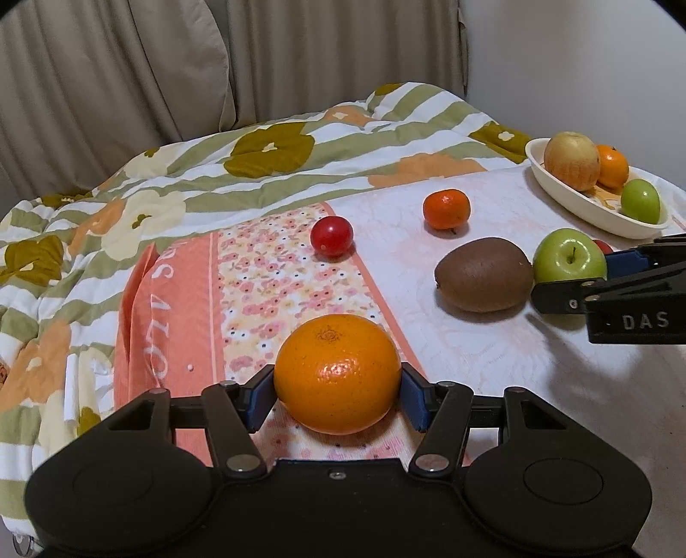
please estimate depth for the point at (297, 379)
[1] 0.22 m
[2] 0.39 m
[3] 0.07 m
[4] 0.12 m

[4]

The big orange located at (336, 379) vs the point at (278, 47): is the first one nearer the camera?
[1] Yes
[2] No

[1]

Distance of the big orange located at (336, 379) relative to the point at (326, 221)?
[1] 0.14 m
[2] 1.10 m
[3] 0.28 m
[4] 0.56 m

[1]

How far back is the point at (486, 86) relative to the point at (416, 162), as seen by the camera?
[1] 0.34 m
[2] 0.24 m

[1]

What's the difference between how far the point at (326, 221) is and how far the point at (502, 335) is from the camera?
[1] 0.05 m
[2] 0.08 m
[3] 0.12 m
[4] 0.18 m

[1]

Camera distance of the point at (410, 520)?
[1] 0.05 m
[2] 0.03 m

[1]

